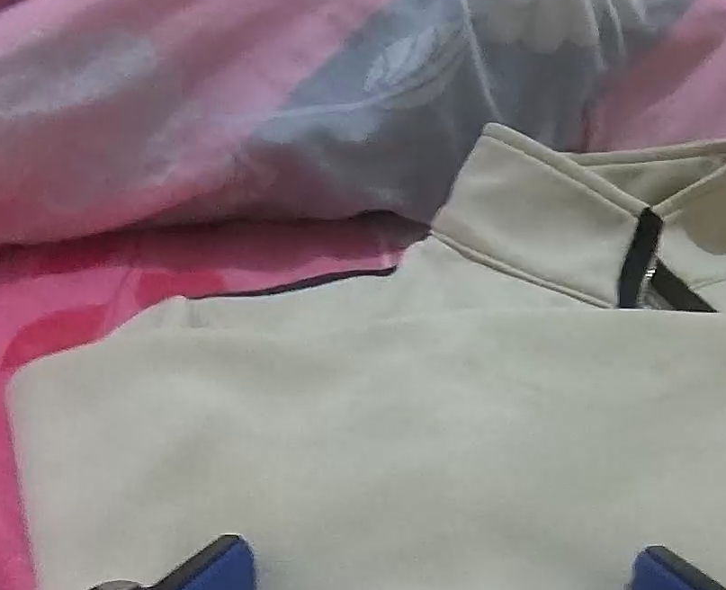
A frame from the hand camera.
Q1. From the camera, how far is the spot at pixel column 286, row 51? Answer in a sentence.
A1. It's roughly 30.9 centimeters from the lens.

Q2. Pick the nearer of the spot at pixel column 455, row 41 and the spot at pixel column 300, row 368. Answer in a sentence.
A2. Pretty sure it's the spot at pixel column 300, row 368.

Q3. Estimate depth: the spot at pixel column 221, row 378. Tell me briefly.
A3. Somewhere near 19.8 centimeters.

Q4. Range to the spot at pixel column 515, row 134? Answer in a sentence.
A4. I'd say 28.6 centimeters.

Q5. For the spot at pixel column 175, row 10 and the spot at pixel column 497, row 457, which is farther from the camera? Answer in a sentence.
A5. My answer is the spot at pixel column 175, row 10.

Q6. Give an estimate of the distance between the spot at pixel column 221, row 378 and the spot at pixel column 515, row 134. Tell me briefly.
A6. 16.8 centimeters

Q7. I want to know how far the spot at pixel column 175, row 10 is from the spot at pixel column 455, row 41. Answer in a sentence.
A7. I get 13.5 centimeters.

